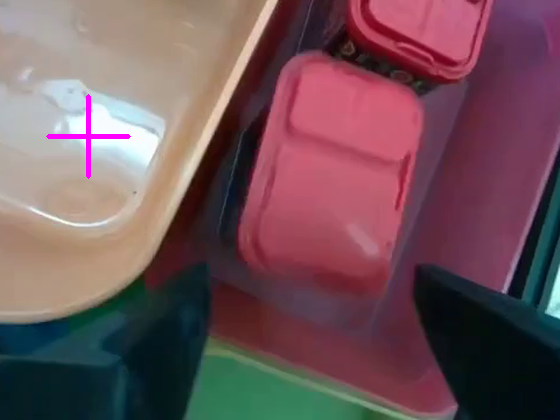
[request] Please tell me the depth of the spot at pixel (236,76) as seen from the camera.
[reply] Approximately 108 millimeters.
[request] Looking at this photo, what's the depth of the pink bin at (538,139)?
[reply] Approximately 164 millimeters.
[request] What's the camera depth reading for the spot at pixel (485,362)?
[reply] Approximately 75 millimeters.
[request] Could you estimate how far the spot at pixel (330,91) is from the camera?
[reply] Approximately 110 millimeters.
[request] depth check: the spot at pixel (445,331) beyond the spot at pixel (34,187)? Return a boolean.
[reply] False
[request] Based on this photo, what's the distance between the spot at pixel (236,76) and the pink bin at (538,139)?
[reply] Approximately 137 millimeters.
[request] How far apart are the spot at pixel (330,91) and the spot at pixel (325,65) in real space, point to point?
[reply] Approximately 8 millimeters.
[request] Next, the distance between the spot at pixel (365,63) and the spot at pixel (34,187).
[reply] Approximately 146 millimeters.
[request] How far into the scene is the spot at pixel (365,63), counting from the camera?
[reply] Approximately 127 millimeters.
